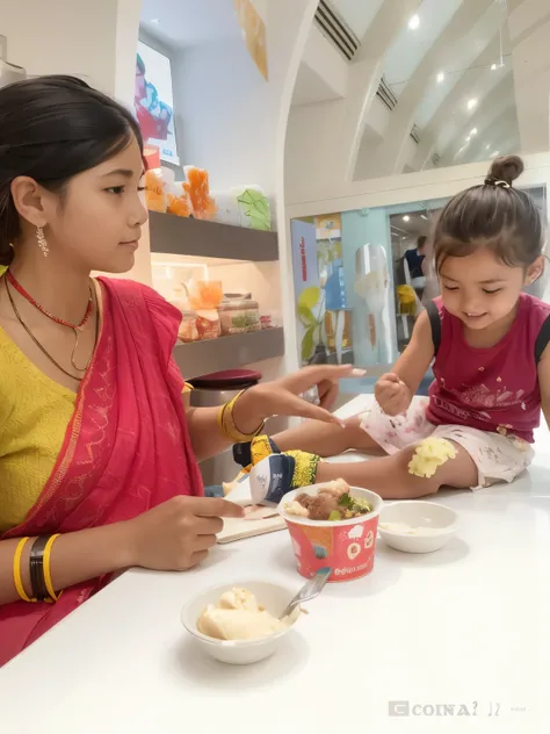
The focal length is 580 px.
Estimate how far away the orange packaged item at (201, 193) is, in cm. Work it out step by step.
Edge pixels: (192, 166), (204, 219)
True size parallel to the image plane ≈ 23.4 cm
Apparent size = √((204 − 192)² + (219 − 166)²) = 54 px
Distance from the camera = focal length × true size / apparent size = 580 × 23.4 / 54 = 251.3 cm
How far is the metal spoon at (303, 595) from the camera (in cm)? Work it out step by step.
Edge pixels: (330, 567), (282, 618)
True size parallel to the image plane ≈ 8.1 cm
Apparent size = √((330 − 282)² + (618 − 567)²) = 70 px
Distance from the camera = focal length × true size / apparent size = 580 × 8.1 / 70 = 67.1 cm
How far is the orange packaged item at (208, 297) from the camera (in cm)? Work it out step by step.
Edge pixels: (188, 293), (223, 293)
True size parallel to the image plane ≈ 15.0 cm
Apparent size = 223 − 188 = 35 px
Distance from the camera = focal length × true size / apparent size = 580 × 15.0 / 35 = 248.6 cm
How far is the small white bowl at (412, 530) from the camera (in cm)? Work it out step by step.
Edge pixels: (378, 526), (456, 526)
True size parallel to the image plane ≈ 11.8 cm
Apparent size = 456 − 378 = 78 px
Distance from the camera = focal length × true size / apparent size = 580 × 11.8 / 78 = 87.7 cm
